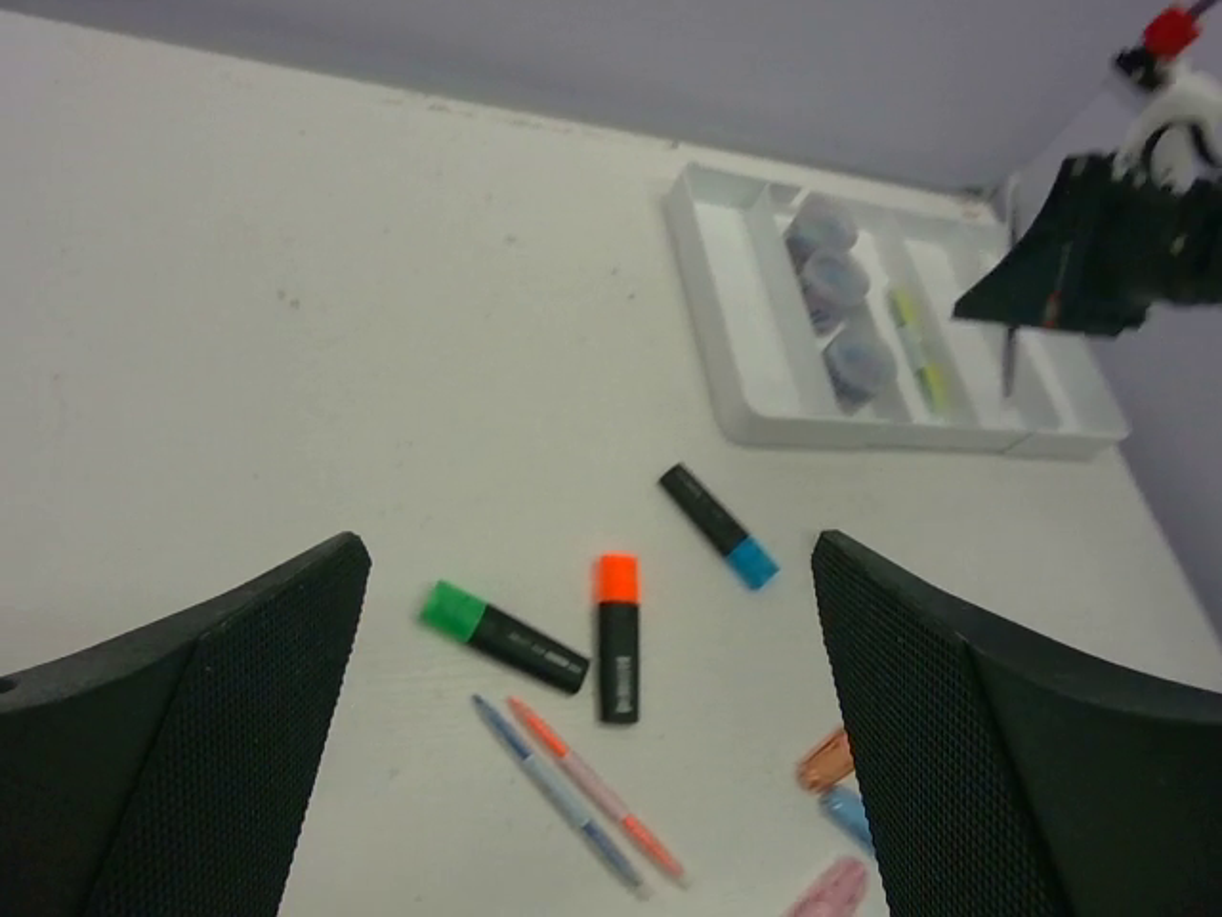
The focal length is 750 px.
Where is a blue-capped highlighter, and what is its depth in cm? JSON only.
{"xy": [711, 516], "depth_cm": 52.9}
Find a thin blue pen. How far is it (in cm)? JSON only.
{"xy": [545, 778], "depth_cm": 41.4}
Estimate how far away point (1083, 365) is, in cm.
77.0
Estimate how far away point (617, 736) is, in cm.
44.6
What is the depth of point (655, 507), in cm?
53.2
